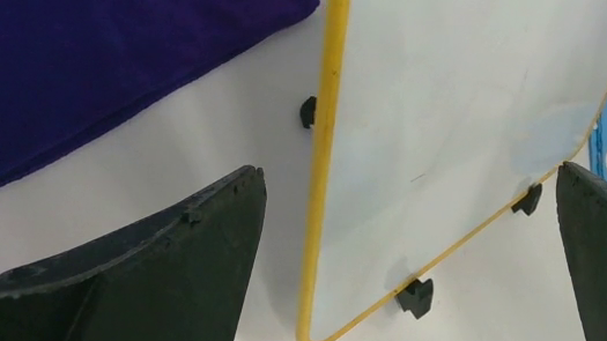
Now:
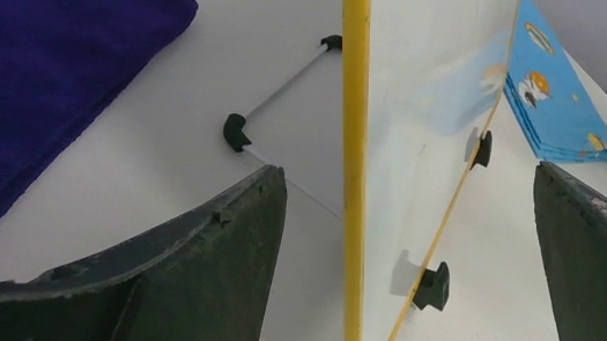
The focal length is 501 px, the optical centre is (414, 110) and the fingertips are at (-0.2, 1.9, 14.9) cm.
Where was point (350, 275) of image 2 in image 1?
[307, 249]
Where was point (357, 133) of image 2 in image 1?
[326, 132]
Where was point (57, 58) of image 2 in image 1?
[202, 20]
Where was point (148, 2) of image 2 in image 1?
out of view
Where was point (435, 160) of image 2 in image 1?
[449, 182]
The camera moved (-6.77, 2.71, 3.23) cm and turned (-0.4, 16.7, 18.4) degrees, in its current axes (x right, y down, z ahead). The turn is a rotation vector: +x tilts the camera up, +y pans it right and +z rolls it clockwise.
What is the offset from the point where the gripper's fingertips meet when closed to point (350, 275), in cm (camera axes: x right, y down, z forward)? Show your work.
Same point in image 1: (307, 249)
Lens distortion: small
Corrected for the turn = (307, 249) rotated by (0.4, -16.7, -18.4) degrees = (199, 313)
Shift in x = 199 − 350 = -151 px
Pixels from centre = 199 − 414 = -215 px
Depth = (focal length × move right − pixels from centre × move ahead) / shift = (501 × (-6.77) − (-215) × 3.23) / (-151) = (-3391.77 − (-694.45)) / (-151) = -2697.32 / (-151) = 17.9 cm
Right of the camera = (x − centre x) × depth / focal length = (350 − 414) × 17.9 / 501 = -2.3 cm
Down from the camera = (y − centre y) × depth / focal length = (275 − 110) × 17.9 / 501 = 5.9 cm
From the fingertips = (right, down, depth) − fingertips = (-2.3, 5.9, 17.9) − (-0.2, 1.9, 14.9) = (-2.1, 4.0, 3.0) cm
Between the fingers? no
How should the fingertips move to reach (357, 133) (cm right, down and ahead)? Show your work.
Same point in image 1: (326, 132)
Lens distortion: small
Corrected for the turn = (326, 132) rotated by (0.4, -16.7, -18.4) degrees = (178, 185)
Shift in x = 178 − 357 = -179 px
Pixels from centre = 178 − 414 = -236 px
Depth = (focal length × move right − pixels from centre × move ahead) / shift = (501 × (-6.77) − (-236) × 3.23) / (-179) = (-3391.77 − (-762.28)) / (-179) = -2629.49 / (-179) = 14.7 cm
Right of the camera = (x − centre x) × depth / focal length = (357 − 414) × 14.7 / 501 = -1.7 cm
Down from the camera = (y − centre y) × depth / focal length = (133 − 110) × 14.7 / 501 = 0.7 cm
From the fingertips = (right, down, depth) − fingertips = (-1.7, 0.7, 14.7) − (-0.2, 1.9, 14.9) = (-1.5, -1.2, -0.2) cm
Between the fingers? maybe
